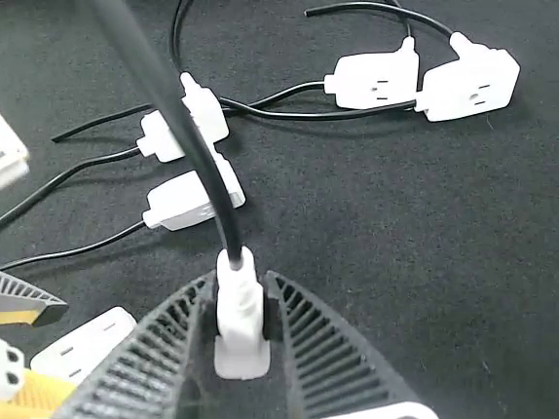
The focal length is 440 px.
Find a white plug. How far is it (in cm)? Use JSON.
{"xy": [238, 326], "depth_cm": 11.9}
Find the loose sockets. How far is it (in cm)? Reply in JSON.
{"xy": [377, 79], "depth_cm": 26.7}
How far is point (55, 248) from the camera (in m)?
0.27
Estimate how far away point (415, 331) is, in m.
0.20
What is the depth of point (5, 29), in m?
0.41
